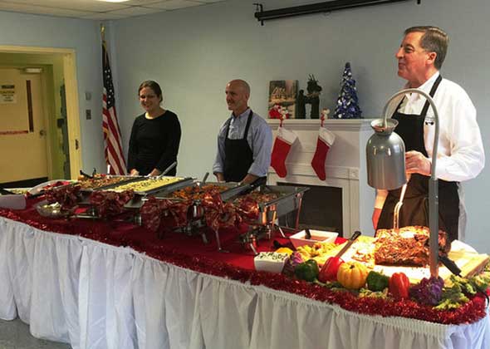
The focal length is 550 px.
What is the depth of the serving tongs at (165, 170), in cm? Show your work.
Edge pixels: (155, 177), (177, 162)
Real span ≈ 17.3 cm
Span in the image = √((177 - 155)² + (177 - 162)²) = 27 px
Depth = focal length · real span / span in the image = 550 · 17.3 / 27 = 352.4 cm
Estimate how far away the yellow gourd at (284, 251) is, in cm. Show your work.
Edge pixels: (276, 249), (291, 254)
Real span ≈ 6.4 cm
Span in the image = √((291 - 276)² + (254 - 249)²) = 16 px
Depth = focal length · real span / span in the image = 550 · 6.4 / 16 = 220.0 cm
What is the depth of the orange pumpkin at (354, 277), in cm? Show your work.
Edge pixels: (336, 275), (367, 275)
Real span ≈ 10.6 cm
Span in the image = 367 - 336 = 31 px
Depth = focal length · real span / span in the image = 550 · 10.6 / 31 = 188.1 cm
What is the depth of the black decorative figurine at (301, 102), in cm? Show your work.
Edge pixels: (301, 89), (300, 118)
Real span ≈ 26.3 cm
Span in the image = √((301 - 300)² + (118 - 89)²) = 29 px
Depth = focal length · real span / span in the image = 550 · 26.3 / 29 = 498.8 cm
